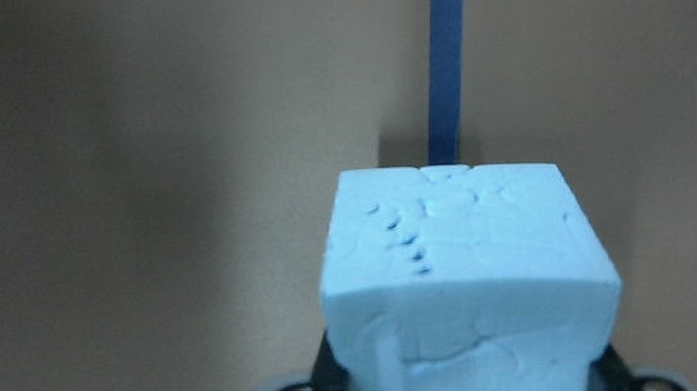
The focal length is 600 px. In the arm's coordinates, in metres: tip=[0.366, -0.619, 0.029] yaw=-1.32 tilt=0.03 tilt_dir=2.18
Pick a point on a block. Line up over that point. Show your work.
Block: pixel (469, 289)
Spot straight below the gripper: (457, 336)
Gap right in the image ~ 0.001 m
Gap up in the image ~ 0.029 m
Image right, in the arm's axes = (cos(yaw), sin(yaw)) = (cos(-1.32), sin(-1.32)) = (0.248, -0.969)
Image up, in the arm's axes = (-sin(yaw), cos(yaw)) = (0.969, 0.248)
Move = gap right * image right + gap up * image up = 0.001 * (0.248, -0.969) + 0.029 * (0.969, 0.248) = (0.028, 0.006) m
Goal = tip + move = (0.366, -0.619) + (0.028, 0.006) = (0.394, -0.613) m
Distance to move = sqrt(0.028**2 + 0.006**2) = 0.029 m
Lined up before moving (within 0.02 m)? 0.029 >= 0.02, so no
